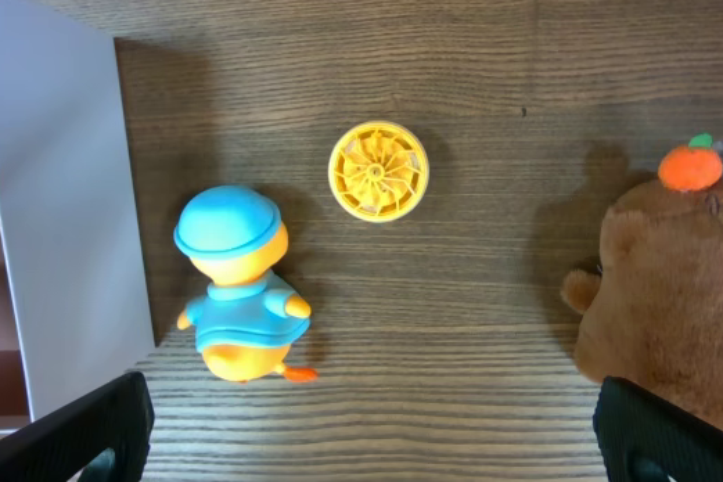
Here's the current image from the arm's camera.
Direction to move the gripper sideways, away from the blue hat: right.
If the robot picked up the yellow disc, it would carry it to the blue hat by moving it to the left in the frame.
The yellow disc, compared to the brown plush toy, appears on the left side in the image.
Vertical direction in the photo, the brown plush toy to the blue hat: up.
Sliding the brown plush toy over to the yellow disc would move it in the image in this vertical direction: up.
